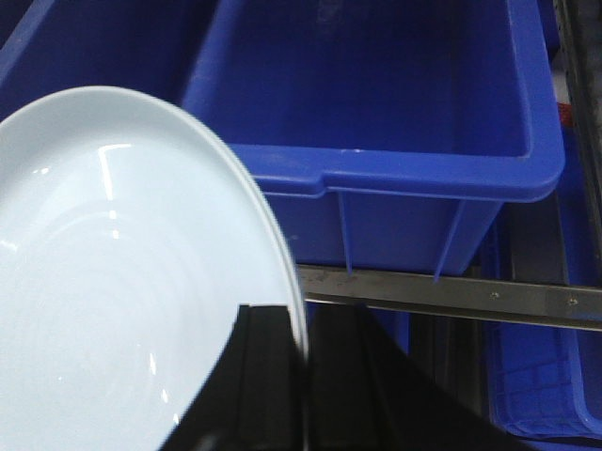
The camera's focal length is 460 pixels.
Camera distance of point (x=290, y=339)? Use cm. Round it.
10 cm
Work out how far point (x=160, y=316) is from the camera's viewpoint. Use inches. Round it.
6 in
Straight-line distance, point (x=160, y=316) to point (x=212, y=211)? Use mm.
38 mm
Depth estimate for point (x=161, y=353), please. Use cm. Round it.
14 cm
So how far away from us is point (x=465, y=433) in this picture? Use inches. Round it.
3 in
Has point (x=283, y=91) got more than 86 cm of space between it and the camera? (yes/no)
no
